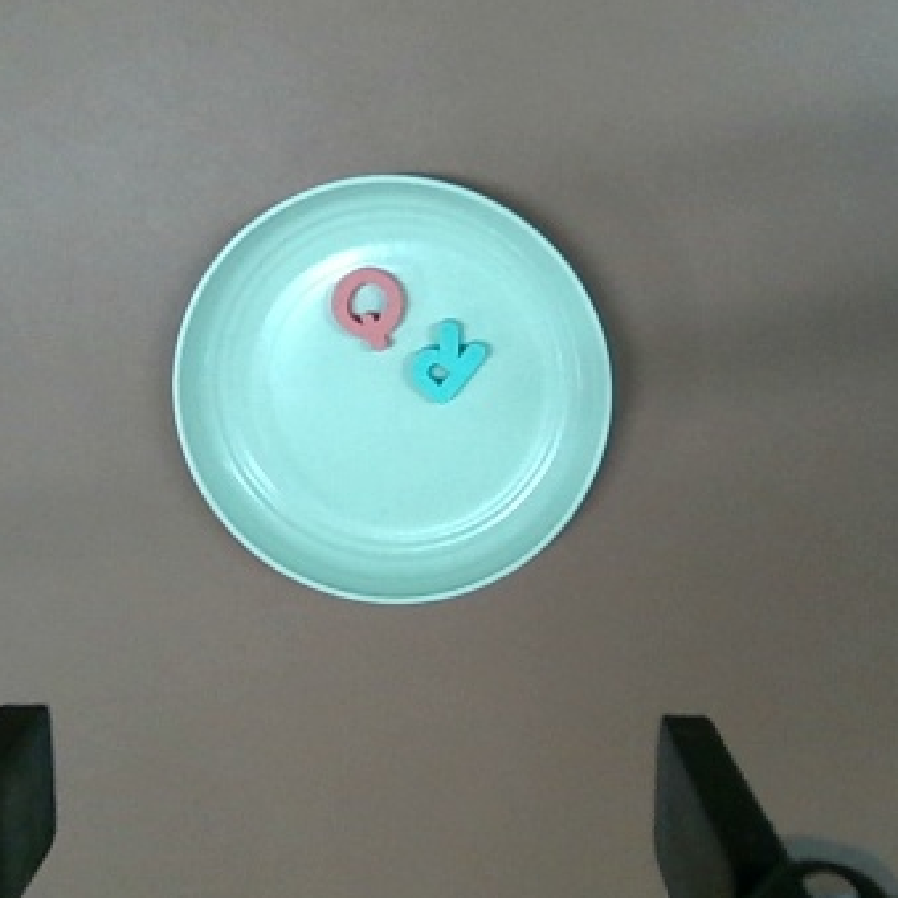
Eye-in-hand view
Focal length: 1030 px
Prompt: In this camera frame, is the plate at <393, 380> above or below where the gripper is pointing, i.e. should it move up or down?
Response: Move up in the image.

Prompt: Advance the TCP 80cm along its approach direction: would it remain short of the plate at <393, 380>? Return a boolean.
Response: False

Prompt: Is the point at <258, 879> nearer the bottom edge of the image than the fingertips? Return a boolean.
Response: True.

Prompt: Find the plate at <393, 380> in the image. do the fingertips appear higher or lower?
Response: In the image, the fingertips appear lower than the plate at <393, 380>.

